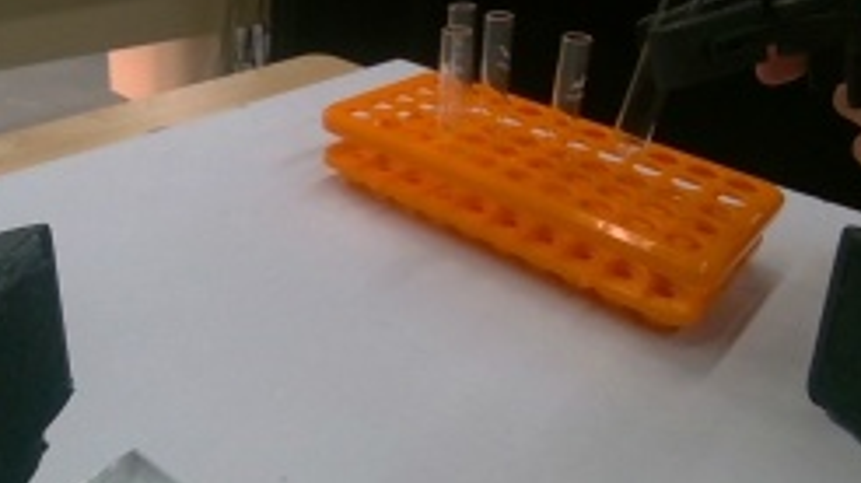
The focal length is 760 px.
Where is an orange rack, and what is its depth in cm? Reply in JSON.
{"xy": [638, 222], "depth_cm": 37.5}
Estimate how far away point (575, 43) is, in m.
0.392
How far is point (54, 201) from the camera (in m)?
0.438
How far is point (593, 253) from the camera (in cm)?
39.1
